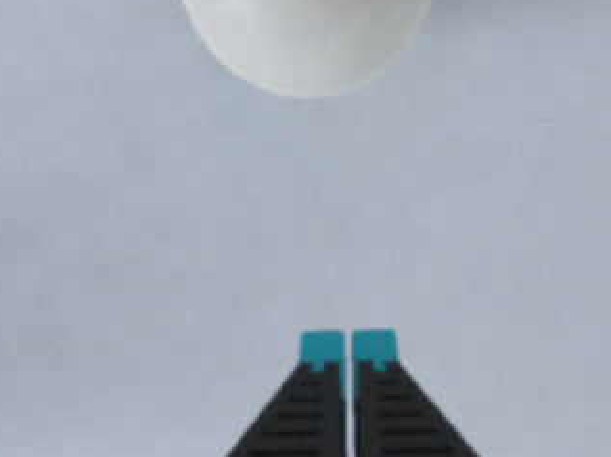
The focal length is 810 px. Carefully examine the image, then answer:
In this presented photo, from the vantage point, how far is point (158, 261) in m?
0.29

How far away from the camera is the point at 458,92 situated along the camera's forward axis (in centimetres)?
26.5

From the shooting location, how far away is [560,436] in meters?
0.34

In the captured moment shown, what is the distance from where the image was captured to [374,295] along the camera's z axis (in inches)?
11.93

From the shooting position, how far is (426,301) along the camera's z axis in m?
0.30

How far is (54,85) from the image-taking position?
0.26 m
